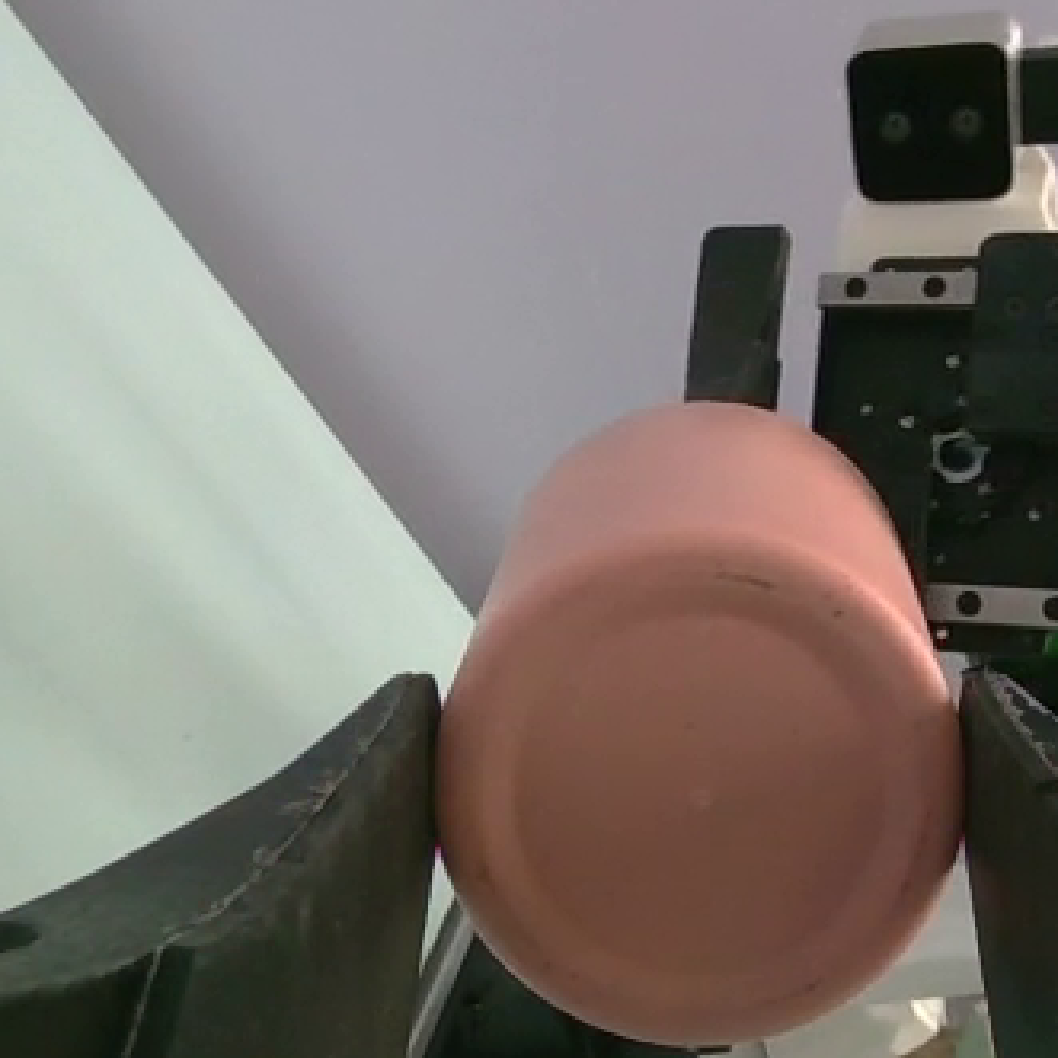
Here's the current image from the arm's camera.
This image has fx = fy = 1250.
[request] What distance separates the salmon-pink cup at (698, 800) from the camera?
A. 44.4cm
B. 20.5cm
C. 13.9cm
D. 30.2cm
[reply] C.
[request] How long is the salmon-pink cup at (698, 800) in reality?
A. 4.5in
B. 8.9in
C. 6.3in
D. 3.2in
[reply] D.
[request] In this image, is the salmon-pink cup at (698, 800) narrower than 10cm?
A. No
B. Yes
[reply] B.
